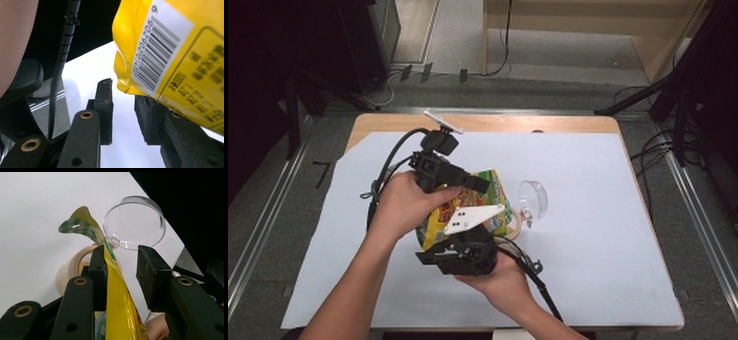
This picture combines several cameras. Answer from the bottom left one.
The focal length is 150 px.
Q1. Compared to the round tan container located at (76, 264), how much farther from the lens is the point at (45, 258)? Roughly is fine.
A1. 67 millimeters.

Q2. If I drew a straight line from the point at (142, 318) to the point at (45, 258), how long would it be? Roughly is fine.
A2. 248 millimeters.

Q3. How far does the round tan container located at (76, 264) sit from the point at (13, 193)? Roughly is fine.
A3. 191 millimeters.

